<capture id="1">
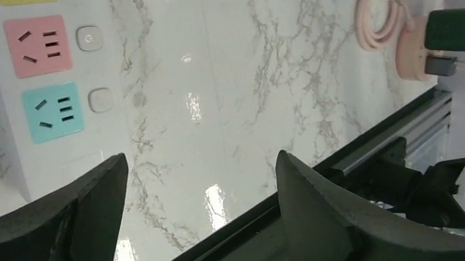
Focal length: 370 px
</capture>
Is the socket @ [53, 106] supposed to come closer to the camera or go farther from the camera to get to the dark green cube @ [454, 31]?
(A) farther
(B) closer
A
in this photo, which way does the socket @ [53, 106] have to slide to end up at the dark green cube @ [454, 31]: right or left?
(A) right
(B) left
A
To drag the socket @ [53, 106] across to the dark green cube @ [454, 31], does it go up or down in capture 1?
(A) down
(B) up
B
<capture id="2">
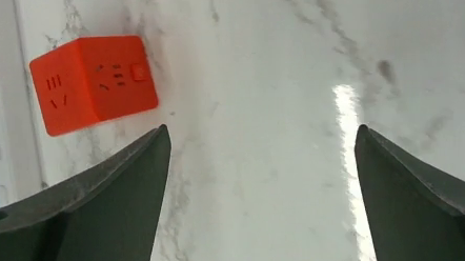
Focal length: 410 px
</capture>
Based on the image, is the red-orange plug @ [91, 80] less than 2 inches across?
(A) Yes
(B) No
B
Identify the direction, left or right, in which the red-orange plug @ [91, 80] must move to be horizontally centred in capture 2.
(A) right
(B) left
A
